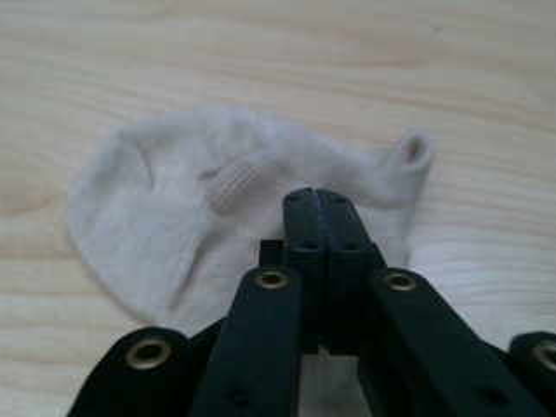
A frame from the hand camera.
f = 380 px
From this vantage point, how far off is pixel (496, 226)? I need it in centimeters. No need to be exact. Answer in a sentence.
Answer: From where the picture was taken, pixel (496, 226) is about 12 cm away.
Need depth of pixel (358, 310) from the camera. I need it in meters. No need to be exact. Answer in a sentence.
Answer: Looking through the camera, pixel (358, 310) is about 0.08 m away.
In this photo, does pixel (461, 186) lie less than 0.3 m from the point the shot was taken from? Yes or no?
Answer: yes
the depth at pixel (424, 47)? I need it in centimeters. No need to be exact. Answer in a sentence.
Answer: The estimated depth of pixel (424, 47) from the camera is 16 cm.
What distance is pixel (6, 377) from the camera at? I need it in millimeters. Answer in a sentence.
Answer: Pixel (6, 377) has a depth from the camera of 105 mm.
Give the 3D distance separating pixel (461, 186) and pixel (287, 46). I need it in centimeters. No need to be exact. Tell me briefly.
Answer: Straight-line distance, pixel (461, 186) to pixel (287, 46): 9 cm.
